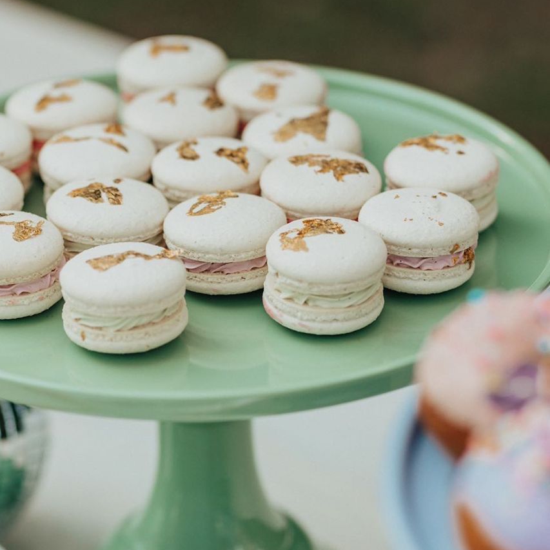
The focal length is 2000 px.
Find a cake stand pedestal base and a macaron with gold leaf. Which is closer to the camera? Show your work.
Cake stand pedestal base: pixel (241, 535), depth ≈ 87.5 cm
Macaron with gold leaf: pixel (124, 298), depth ≈ 68.8 cm
Depths: 68.8 < 87.5
Answer: macaron with gold leaf
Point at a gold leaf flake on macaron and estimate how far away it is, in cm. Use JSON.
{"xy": [123, 256], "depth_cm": 70.8}
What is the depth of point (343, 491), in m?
0.978
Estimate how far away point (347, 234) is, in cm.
71.4
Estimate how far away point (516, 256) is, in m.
0.753
